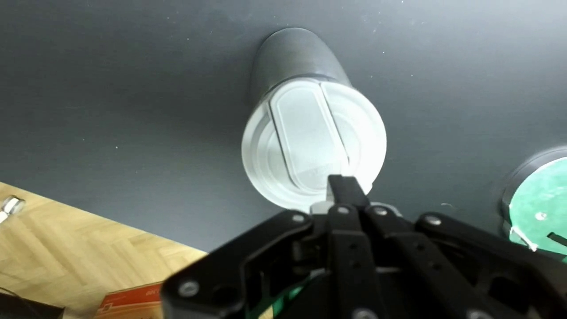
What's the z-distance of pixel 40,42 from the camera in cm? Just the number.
38.1

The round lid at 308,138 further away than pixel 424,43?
no

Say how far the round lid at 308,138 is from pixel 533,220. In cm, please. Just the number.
50.4

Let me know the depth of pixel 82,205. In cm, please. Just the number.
49.1

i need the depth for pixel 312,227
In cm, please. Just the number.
12.3

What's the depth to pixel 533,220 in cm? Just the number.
50.7

